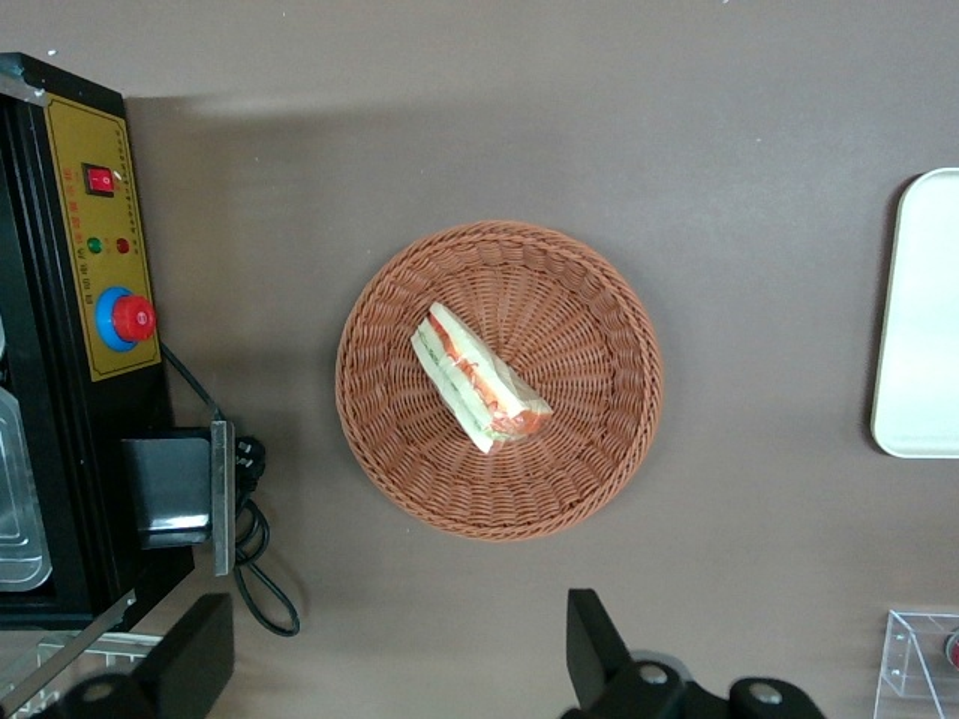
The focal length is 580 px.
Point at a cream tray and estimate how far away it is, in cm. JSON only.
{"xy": [923, 328], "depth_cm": 53.1}
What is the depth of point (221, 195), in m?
0.56
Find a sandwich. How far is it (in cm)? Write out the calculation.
Pixel: (478, 381)
Edge pixels: (446, 407), (496, 355)
Apparent size = √((496 − 446)² + (407 − 355)²) = 72 px
Physical size ≈ 5.9 cm
Depth = focal length × physical size ÷ apparent size = 580 × 5.9 ÷ 72 = 47.5 cm
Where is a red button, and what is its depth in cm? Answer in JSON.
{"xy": [135, 318], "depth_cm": 51.8}
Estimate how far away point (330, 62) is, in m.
0.53
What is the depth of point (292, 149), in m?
0.55
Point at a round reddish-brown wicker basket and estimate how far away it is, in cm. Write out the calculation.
Pixel: (600, 300)
Edge pixels: (336, 381), (663, 381)
Apparent size = 663 − 336 = 327 px
Physical size ≈ 29.1 cm
Depth = focal length × physical size ÷ apparent size = 580 × 29.1 ÷ 327 = 51.6 cm
